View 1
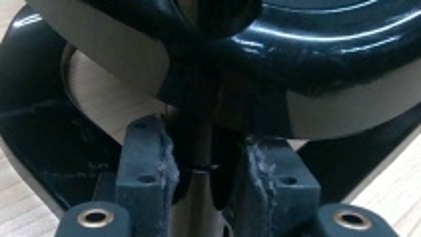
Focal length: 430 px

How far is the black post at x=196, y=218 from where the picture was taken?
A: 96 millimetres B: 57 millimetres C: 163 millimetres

A

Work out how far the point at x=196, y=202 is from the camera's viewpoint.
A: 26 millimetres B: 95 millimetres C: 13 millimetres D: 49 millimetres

B

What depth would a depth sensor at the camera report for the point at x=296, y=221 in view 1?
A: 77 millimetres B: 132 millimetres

A

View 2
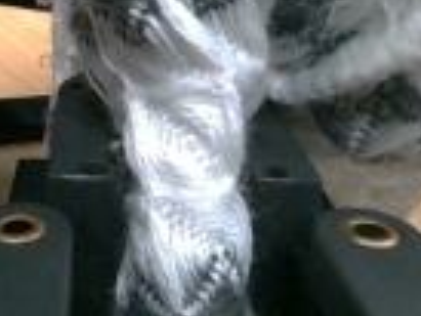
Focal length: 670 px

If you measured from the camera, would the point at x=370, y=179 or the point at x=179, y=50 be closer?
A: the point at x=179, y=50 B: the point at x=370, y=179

A

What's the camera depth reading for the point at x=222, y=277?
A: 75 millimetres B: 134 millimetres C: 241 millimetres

A

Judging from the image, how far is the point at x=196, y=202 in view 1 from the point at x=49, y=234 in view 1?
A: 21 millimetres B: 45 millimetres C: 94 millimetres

C

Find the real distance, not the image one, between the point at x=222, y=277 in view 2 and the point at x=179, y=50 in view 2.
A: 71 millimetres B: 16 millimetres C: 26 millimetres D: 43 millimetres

C

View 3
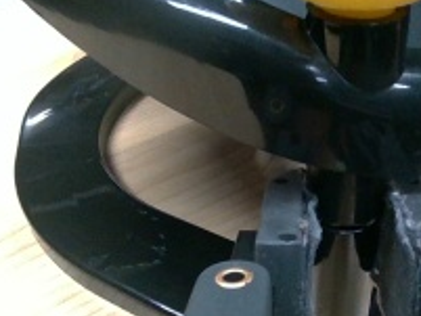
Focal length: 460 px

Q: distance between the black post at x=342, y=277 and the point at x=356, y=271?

3 millimetres

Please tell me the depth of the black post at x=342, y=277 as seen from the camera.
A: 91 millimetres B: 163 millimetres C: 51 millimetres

A

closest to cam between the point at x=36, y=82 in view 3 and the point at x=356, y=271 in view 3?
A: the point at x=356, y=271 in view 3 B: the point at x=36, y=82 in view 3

A

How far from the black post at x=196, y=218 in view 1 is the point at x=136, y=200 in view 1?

25 millimetres

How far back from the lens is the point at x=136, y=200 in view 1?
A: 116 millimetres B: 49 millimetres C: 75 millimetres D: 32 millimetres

C

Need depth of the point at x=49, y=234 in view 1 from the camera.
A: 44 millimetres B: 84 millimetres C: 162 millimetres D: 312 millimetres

C

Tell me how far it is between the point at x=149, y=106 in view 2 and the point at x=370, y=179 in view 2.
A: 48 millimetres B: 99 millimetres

A

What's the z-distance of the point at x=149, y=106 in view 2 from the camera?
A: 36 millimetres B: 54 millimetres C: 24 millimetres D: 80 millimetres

D

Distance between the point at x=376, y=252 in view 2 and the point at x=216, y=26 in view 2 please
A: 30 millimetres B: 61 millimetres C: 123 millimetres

A

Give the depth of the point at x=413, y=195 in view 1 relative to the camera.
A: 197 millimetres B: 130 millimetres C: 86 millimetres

A

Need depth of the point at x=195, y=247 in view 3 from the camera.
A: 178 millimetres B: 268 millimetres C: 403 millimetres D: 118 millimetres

A

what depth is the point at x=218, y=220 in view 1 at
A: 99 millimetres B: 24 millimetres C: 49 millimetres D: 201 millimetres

A

